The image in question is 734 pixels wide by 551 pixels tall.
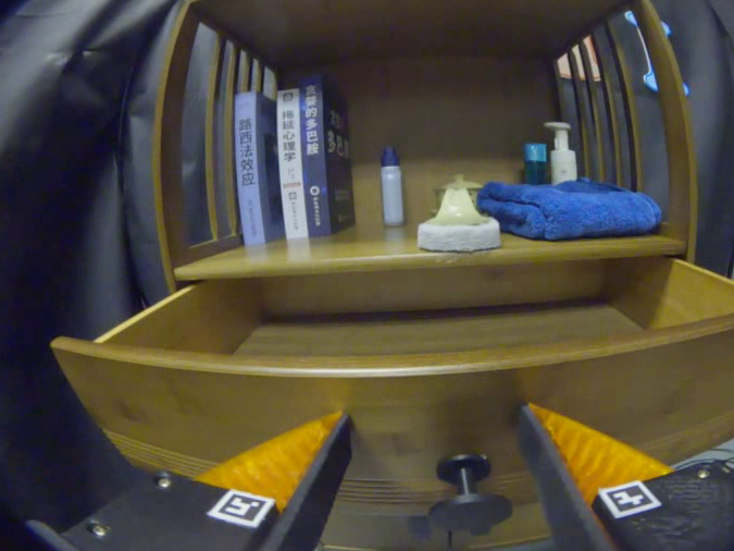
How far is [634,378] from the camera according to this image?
118mm

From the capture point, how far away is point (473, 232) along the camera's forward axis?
282 mm

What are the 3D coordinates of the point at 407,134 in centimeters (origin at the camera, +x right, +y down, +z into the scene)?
(6.3, -29.1, 59.3)

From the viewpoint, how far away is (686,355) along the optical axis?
112 mm

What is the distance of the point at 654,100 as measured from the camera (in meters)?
0.524

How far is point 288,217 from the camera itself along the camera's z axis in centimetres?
49.6

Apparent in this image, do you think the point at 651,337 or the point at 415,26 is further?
the point at 415,26

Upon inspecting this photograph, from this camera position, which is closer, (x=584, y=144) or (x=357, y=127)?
(x=584, y=144)

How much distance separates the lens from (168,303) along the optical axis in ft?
0.949

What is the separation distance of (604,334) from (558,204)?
18.2cm

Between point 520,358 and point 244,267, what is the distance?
27.3 centimetres

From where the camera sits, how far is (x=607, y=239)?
296 mm

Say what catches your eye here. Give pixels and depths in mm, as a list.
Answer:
- drawer (436, 386): 131 mm

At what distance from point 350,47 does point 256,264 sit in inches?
18.80

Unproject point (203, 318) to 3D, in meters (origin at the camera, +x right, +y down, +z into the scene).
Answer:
(-0.173, 0.050, 0.345)

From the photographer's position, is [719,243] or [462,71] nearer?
[462,71]

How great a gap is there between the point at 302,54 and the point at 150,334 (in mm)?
567

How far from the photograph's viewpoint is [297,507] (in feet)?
0.243
